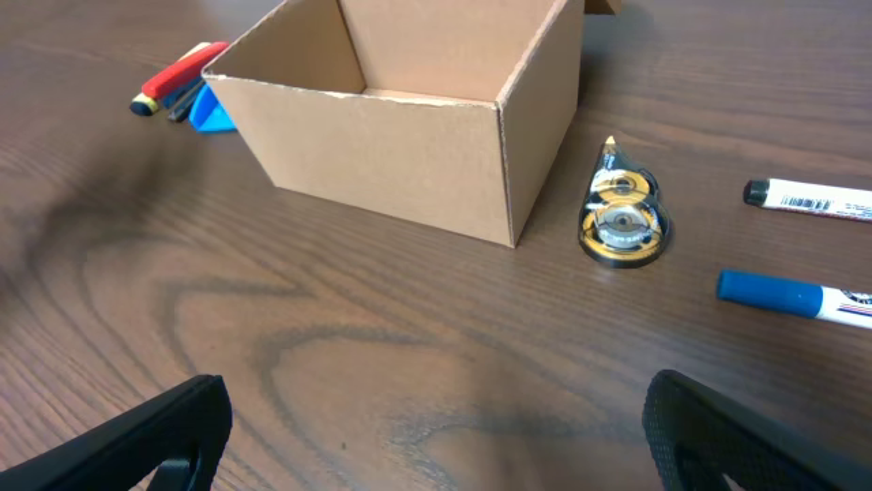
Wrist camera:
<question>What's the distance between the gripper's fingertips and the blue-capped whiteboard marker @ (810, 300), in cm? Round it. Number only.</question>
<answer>20</answer>
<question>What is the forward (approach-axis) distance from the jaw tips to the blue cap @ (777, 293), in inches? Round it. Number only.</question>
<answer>4</answer>
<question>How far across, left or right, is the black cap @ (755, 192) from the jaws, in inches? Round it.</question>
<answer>right: 7</answer>
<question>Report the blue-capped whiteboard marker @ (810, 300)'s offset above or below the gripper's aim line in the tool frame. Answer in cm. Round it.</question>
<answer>down: 3</answer>
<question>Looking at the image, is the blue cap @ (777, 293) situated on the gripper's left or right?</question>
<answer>right</answer>
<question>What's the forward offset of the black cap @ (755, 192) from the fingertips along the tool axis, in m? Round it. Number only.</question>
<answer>0.16</answer>
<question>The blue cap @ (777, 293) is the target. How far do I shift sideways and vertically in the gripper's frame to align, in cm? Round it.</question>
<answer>right: 16 and down: 3</answer>
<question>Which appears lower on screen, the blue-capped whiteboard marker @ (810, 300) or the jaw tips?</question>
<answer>the jaw tips</answer>
